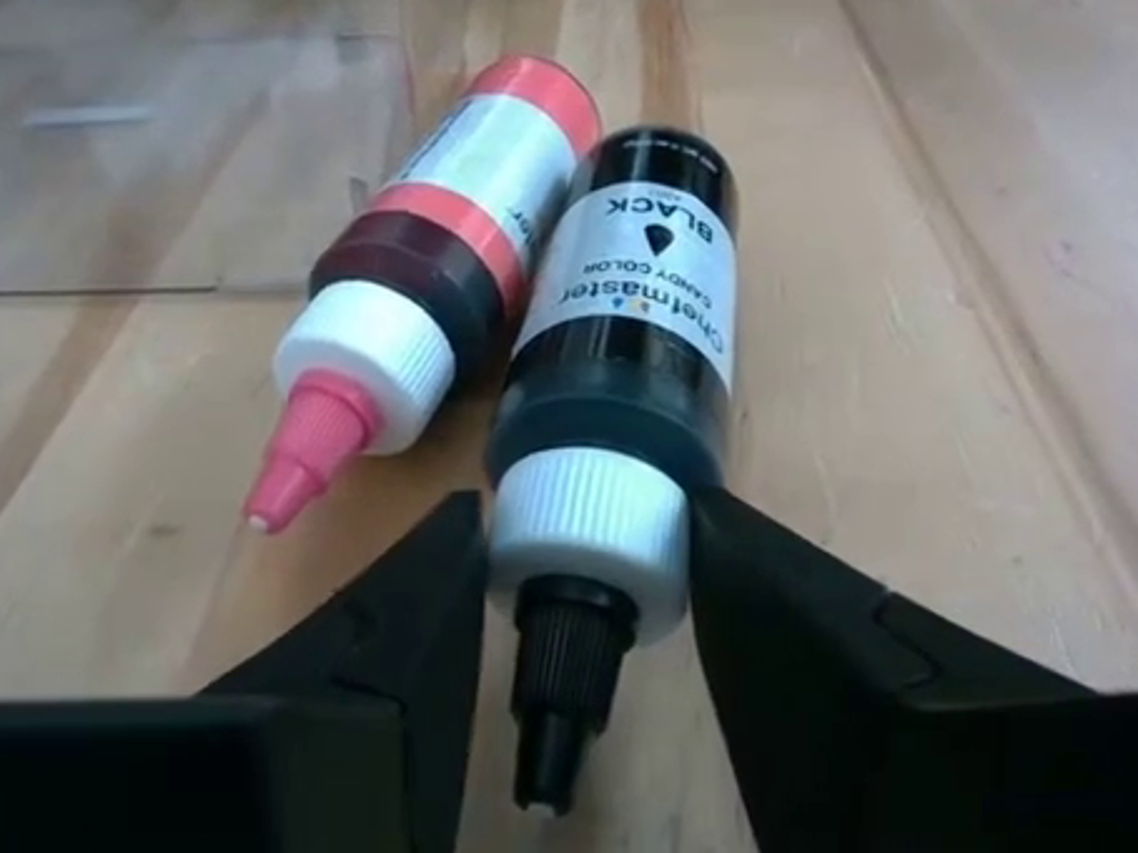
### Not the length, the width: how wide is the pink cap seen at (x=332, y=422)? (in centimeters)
Approx. 1.1cm.

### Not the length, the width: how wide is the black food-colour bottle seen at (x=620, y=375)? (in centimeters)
Approx. 2.7cm.

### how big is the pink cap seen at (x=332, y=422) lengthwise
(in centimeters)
Approx. 2.5cm.

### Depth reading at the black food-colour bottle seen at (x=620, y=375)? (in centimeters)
Approx. 10.8cm.

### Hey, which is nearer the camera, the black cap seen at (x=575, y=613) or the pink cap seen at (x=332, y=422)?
The black cap.

